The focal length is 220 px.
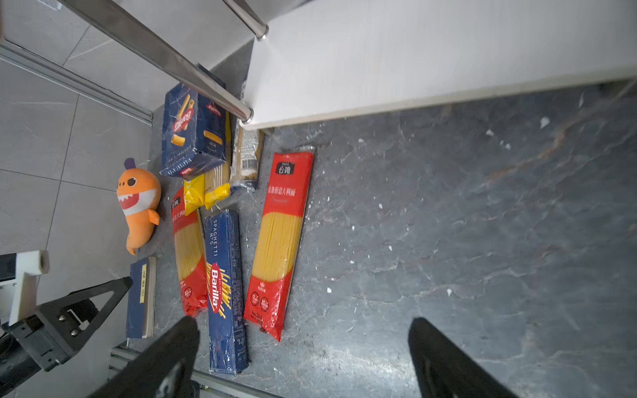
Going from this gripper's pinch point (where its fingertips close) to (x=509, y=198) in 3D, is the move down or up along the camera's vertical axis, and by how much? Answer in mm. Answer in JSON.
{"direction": "up", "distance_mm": 51}

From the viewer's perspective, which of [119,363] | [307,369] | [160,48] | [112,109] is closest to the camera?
[160,48]

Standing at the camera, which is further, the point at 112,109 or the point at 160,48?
the point at 112,109

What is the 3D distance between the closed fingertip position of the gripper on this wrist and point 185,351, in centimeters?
4.4

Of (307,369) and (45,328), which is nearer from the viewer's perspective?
(45,328)

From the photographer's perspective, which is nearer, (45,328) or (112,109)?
(45,328)

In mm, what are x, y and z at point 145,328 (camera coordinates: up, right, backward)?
(-303, -397, -556)

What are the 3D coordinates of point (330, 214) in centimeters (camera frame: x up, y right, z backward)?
(-2.3, 4.1, -36.5)

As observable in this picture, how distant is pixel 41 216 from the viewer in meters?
0.581

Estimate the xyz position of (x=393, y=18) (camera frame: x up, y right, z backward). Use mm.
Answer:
(222, 117, -293)

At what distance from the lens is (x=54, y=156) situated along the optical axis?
0.620 m

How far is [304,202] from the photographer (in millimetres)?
378

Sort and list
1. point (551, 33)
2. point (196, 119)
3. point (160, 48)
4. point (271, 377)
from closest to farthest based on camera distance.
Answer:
point (551, 33) → point (160, 48) → point (271, 377) → point (196, 119)

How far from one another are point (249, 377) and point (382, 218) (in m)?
0.346

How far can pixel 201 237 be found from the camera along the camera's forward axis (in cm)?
51.3

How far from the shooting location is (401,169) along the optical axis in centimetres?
31.7

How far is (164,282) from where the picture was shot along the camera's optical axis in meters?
0.574

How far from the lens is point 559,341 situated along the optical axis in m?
0.215

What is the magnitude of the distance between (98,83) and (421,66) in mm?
928

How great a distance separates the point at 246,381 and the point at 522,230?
45.8 centimetres

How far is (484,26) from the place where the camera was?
0.237 m

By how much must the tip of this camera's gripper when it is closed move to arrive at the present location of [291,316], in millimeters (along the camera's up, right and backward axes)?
(-133, -22, -275)

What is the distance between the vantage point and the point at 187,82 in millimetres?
316

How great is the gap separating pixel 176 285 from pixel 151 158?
419 millimetres

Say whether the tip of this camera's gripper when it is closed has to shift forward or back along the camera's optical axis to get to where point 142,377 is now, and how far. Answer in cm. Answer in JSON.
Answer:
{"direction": "back", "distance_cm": 3.3}

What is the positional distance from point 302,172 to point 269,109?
0.386 ft

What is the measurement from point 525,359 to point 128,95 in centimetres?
109.2
